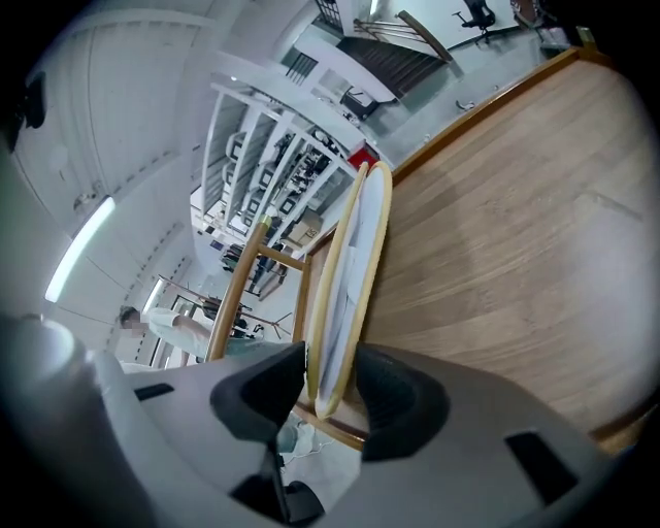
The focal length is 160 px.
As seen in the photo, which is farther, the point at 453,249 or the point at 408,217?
the point at 408,217

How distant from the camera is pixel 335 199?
2.11 metres

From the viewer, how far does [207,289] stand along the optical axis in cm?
399.8

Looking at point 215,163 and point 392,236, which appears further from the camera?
point 215,163

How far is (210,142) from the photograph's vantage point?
43.88 inches

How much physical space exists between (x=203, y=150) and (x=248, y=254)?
7.30 m

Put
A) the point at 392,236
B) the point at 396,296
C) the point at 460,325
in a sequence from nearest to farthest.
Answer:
the point at 460,325, the point at 396,296, the point at 392,236

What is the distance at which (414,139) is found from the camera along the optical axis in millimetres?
1315

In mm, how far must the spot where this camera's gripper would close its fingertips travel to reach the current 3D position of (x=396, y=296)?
79

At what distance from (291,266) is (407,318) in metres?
0.26

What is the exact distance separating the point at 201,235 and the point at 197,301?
2.29 metres

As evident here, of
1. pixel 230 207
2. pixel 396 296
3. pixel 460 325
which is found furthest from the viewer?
pixel 230 207

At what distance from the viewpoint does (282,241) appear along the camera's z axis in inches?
93.62

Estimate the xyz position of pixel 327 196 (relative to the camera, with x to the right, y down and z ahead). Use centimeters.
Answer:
(-2.9, -117.8, 241.9)

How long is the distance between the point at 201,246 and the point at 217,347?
19.665 feet

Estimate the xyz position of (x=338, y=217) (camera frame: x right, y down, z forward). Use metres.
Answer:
(0.115, -0.616, 1.817)

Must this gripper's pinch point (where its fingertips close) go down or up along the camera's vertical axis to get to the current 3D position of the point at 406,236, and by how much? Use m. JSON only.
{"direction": "up", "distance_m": 0.086}

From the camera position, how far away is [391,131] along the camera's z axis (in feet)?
4.63

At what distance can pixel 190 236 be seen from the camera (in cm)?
332.9

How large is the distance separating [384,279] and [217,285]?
542.3 centimetres

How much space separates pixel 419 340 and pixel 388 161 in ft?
6.60

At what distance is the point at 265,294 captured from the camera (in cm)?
395.4

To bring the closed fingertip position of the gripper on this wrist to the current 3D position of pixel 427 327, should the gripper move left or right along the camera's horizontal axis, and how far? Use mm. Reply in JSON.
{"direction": "right", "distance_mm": 81}

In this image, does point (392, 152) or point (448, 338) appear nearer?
point (448, 338)

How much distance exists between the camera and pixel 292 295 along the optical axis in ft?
8.10

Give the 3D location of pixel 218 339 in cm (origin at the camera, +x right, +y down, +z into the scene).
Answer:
(-16.0, 10.3, 18.6)

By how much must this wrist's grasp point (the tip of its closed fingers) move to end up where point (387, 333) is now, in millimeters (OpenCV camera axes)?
(59, 5, 22)
